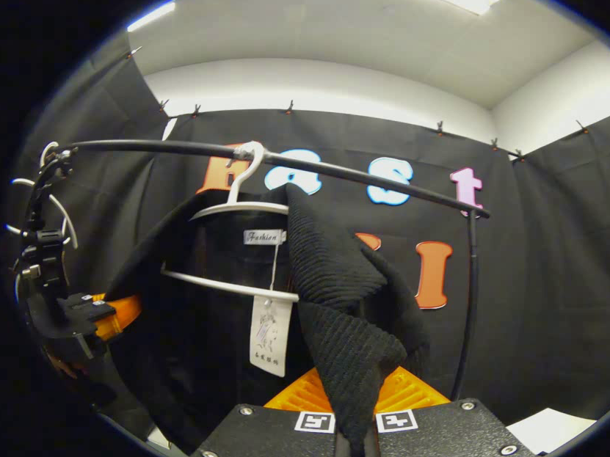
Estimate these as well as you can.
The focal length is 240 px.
The depth gap between the spot at pixel column 398, row 208 and the farther spot at pixel column 460, row 121 is 2.5 ft.
The depth gap between the spot at pixel column 430, row 181 and the farther spot at pixel column 273, row 94 is 2.5 ft.
The depth gap between the spot at pixel column 521, row 200 and the farther spot at pixel column 476, row 80 is 2.1 ft.
The spot at pixel column 311, row 98 sits 5.8 ft from the camera.
